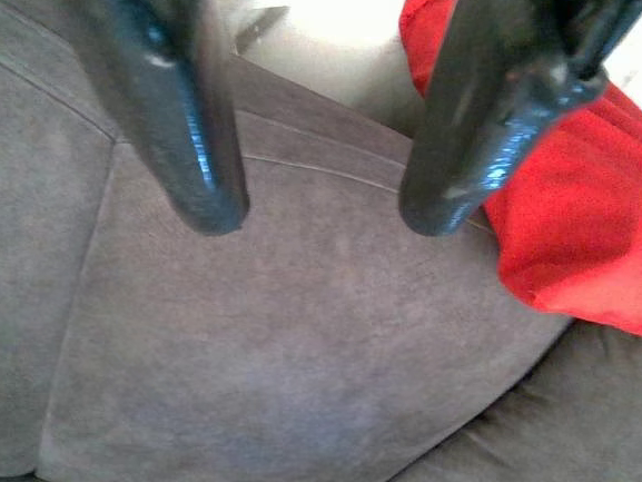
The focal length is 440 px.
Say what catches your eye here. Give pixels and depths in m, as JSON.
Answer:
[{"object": "sofa seat", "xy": [275, 362], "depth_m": 0.405}, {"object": "pillow", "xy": [586, 207], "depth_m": 0.321}]

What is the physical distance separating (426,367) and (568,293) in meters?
0.188

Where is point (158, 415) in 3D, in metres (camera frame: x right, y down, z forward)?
(-0.165, 0.179, 0.441)

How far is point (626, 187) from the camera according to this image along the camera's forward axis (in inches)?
12.60

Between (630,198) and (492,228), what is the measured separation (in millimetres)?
127

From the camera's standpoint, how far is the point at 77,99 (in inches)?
11.81

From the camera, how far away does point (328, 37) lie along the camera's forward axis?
26.42 inches

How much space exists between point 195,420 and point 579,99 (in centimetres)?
47.0

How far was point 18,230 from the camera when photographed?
316 mm

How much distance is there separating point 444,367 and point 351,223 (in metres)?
0.196

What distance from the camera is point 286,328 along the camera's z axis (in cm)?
38.6

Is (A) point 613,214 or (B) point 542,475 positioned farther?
(B) point 542,475

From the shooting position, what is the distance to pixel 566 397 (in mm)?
453

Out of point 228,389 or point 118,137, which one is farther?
point 228,389

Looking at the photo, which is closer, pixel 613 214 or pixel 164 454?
pixel 613 214

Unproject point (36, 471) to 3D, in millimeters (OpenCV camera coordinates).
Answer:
(-353, 285, 534)

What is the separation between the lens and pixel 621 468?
1.420 ft

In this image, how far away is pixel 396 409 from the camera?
1.564 ft
